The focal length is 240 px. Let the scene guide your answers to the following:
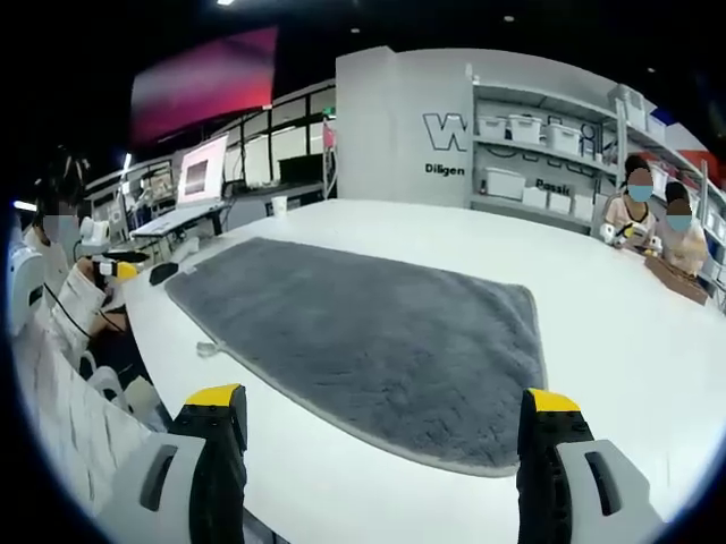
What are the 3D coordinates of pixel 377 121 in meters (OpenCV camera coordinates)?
(0.019, -2.002, 2.492)

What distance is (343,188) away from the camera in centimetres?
307.8

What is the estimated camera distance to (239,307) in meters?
0.334

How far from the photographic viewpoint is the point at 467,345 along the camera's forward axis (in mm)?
257

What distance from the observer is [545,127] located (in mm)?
1439

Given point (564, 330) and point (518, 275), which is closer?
point (564, 330)

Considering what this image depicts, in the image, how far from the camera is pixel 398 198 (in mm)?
2859

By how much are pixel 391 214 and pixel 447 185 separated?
199.6 centimetres

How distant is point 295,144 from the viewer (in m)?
3.714

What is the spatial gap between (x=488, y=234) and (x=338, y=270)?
0.505 metres

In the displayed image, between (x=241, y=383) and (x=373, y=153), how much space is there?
3.050 m

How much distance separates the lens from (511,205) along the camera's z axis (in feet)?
6.204

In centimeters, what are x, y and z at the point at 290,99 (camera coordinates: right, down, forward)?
(-153.3, -334.0, 319.9)

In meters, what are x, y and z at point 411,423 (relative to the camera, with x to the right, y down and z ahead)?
(0.030, 0.117, 0.175)

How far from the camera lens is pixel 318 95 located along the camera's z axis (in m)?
3.073

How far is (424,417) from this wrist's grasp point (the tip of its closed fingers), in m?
0.084

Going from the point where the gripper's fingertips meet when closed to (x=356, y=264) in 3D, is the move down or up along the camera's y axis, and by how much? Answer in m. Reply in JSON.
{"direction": "up", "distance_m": 0.092}

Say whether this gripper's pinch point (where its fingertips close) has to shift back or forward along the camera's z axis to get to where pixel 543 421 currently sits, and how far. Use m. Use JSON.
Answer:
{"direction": "back", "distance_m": 0.063}

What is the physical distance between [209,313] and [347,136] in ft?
10.153

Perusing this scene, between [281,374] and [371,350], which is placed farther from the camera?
[371,350]

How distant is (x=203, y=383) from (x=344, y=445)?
6.87 inches

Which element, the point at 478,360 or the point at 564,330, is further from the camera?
the point at 564,330

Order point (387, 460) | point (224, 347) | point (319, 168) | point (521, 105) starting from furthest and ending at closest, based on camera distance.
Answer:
point (319, 168)
point (521, 105)
point (224, 347)
point (387, 460)

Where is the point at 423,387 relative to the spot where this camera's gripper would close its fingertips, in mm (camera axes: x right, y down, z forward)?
(34, 43, 82)

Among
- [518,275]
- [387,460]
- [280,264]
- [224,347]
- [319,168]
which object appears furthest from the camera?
[319,168]

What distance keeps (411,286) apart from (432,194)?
2.579 metres

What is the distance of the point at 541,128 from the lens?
1456mm
